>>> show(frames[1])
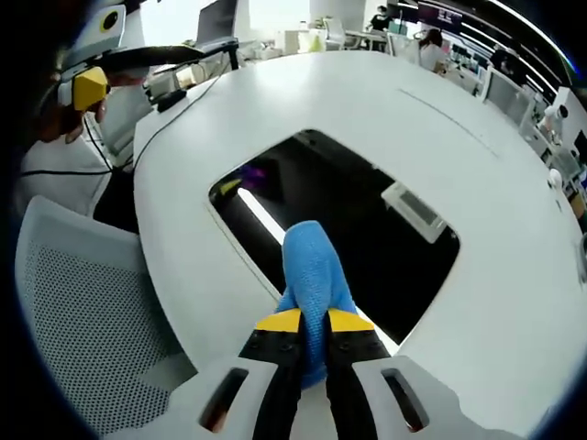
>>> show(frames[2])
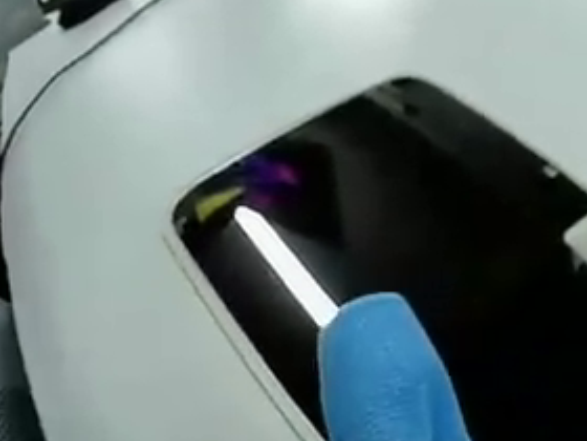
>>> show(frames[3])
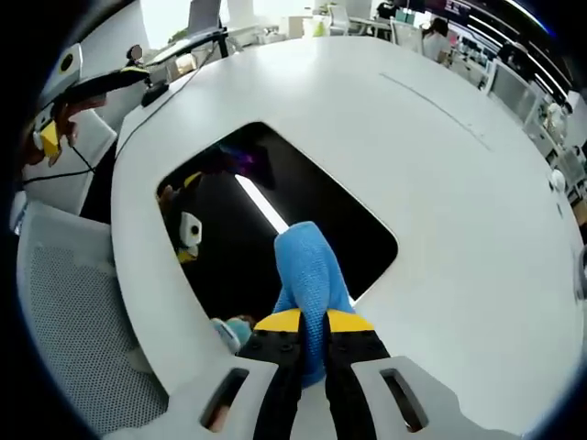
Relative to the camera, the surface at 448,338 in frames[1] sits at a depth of 10.9cm.
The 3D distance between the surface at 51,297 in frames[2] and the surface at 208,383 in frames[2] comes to 10.4cm.
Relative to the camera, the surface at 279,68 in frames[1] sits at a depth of 42.5cm.
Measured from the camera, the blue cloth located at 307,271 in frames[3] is 11.5cm away.
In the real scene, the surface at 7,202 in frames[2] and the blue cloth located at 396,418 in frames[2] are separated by 28.6cm, point to point.
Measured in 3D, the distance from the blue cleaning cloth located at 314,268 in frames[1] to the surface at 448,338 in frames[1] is 13.8cm.
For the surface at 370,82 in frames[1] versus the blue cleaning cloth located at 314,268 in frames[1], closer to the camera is the blue cleaning cloth located at 314,268 in frames[1].
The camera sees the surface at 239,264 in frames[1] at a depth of 15.1cm.
